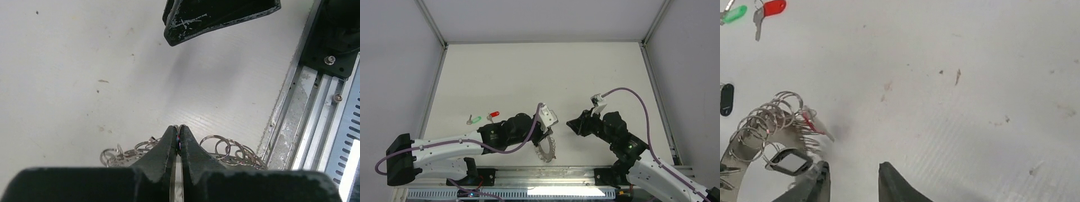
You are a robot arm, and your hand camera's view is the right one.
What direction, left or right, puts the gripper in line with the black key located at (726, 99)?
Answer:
For alignment with the black key located at (726, 99), the direction of travel is left.
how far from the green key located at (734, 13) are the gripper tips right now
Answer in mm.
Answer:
The Euclidean distance from the gripper fingertips to the green key located at (734, 13) is 443 mm.
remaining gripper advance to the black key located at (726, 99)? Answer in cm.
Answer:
Only counting the approach direction, the black key located at (726, 99) is forward of the fingertip plane by 23.6 cm.
